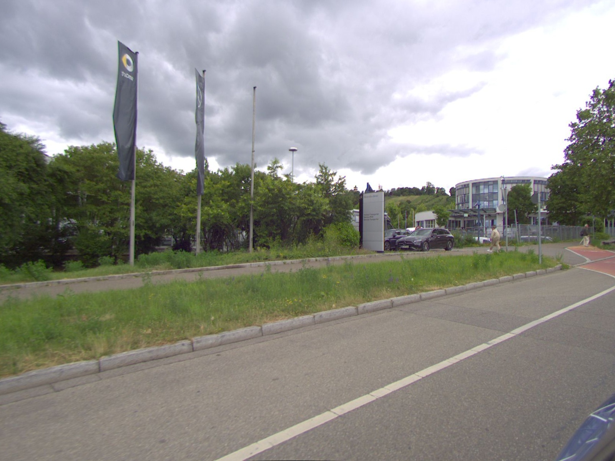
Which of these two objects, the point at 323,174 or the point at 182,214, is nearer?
the point at 182,214

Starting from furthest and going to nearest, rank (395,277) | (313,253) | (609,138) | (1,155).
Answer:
(609,138) > (313,253) > (1,155) > (395,277)

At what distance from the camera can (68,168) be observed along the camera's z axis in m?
14.5

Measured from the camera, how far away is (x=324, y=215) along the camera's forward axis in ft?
66.8

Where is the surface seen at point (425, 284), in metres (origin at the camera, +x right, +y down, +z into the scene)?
(2.75, 1.21, 9.03)

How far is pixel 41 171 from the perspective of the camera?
1338 cm

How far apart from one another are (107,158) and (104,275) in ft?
23.4

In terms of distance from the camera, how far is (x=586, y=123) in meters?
38.9

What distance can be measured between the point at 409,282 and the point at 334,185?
11241mm

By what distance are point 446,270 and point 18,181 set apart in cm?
1325

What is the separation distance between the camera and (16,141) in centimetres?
1328

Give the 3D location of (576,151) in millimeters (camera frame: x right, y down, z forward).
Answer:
(27256, -7720, 39472)

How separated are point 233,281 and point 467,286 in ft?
18.8

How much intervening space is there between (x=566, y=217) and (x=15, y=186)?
191 ft

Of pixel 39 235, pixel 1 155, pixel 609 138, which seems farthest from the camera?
pixel 609 138

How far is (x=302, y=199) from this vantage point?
16.4 metres

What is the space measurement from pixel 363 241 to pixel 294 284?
44.7ft

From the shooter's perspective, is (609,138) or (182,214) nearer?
(182,214)

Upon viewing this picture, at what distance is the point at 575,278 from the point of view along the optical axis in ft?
39.4

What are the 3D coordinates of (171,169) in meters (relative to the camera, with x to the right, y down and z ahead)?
(-7.67, -3.33, 21.23)

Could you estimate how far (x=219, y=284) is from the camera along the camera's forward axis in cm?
802

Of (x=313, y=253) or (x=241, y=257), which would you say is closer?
(x=241, y=257)

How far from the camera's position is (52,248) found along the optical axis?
17.4 m
